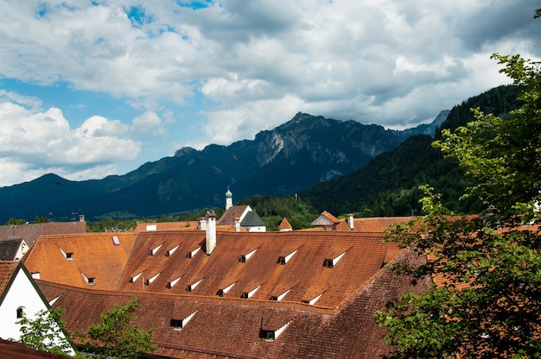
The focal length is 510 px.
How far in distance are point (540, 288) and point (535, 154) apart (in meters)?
3.39

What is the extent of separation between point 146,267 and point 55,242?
397 inches

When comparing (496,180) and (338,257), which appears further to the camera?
(338,257)

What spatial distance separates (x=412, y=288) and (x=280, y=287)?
11.7 meters

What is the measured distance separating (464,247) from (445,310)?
199 centimetres

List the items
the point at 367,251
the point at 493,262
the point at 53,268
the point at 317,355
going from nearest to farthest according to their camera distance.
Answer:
1. the point at 493,262
2. the point at 317,355
3. the point at 367,251
4. the point at 53,268

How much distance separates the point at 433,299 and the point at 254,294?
22.8 meters

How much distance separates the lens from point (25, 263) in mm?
46219

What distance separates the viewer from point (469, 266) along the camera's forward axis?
12711mm

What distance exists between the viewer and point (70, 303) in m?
34.8

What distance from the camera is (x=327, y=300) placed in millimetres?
31312

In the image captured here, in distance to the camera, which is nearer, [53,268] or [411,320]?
[411,320]

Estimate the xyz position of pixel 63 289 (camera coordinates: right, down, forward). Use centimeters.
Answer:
(-1482, 789, 3666)

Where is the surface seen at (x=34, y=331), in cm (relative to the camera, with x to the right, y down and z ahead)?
(-897, 579, 1944)

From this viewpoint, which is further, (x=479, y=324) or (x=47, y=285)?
(x=47, y=285)

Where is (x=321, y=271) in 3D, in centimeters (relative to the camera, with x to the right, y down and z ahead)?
(333, 607, 3378)

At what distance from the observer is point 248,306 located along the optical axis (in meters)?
28.0

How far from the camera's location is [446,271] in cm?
1359

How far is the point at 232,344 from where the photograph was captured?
26.0 meters

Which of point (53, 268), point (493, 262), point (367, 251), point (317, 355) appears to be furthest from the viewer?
point (53, 268)

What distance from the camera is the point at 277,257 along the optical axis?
122ft

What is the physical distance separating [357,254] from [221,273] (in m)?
11.3

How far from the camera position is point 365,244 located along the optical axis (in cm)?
3381
